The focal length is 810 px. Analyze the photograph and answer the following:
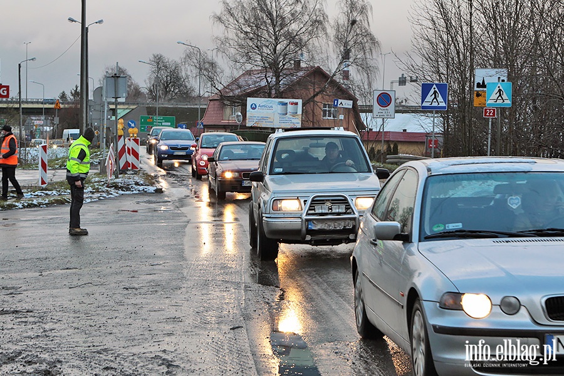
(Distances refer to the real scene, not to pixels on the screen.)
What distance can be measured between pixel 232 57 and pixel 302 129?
4538 cm

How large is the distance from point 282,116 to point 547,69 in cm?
4216

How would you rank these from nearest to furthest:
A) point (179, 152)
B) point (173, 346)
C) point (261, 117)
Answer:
point (173, 346) → point (179, 152) → point (261, 117)

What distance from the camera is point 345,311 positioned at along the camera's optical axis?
7457mm

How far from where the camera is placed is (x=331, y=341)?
6359 mm

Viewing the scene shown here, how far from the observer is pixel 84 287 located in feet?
28.9

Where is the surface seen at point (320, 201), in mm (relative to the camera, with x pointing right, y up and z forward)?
(494, -173, 10367)

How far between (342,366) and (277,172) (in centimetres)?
610

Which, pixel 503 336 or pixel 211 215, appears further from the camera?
pixel 211 215

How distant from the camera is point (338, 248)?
12039 millimetres

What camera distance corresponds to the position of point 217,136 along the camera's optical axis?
31609 mm

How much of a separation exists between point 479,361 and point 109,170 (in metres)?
22.7

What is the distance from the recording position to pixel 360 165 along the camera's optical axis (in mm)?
11766

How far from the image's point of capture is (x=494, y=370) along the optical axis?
167 inches

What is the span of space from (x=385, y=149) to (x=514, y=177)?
6302 cm

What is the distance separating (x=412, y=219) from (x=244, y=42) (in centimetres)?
5313

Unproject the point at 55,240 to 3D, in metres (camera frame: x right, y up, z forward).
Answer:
(-3.67, -0.85, 13.09)

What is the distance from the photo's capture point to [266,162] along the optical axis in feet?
38.9

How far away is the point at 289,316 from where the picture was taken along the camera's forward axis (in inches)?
287

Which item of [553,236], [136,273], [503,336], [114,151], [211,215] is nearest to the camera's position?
[503,336]

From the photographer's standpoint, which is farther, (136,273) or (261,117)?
(261,117)

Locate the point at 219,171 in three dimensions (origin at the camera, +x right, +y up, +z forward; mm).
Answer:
(-1666, 439, 21391)

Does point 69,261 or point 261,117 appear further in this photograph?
point 261,117
